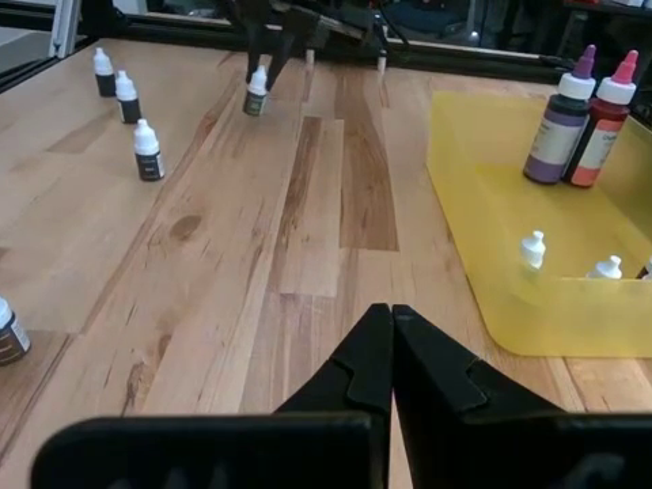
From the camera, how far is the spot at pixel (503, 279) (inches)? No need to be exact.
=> 9 in
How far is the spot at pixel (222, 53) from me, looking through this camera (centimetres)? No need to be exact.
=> 68 cm
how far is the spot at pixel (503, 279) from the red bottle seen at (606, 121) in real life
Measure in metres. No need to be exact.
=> 0.24 m
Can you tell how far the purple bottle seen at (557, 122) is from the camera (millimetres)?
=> 382 mm
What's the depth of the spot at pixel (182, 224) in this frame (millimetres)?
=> 328 mm
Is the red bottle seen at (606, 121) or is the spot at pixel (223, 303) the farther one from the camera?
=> the red bottle seen at (606, 121)
